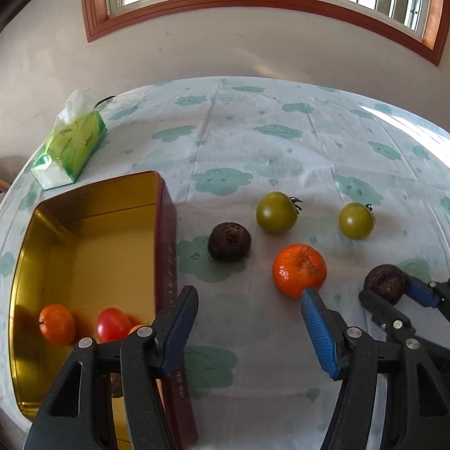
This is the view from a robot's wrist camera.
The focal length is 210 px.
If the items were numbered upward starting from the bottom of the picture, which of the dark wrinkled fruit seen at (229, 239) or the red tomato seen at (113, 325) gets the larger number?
The dark wrinkled fruit
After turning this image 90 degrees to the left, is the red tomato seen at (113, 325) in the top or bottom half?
Bottom
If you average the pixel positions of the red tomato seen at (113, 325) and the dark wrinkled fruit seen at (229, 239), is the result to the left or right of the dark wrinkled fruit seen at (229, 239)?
Left
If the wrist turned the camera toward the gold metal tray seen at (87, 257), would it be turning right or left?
Left
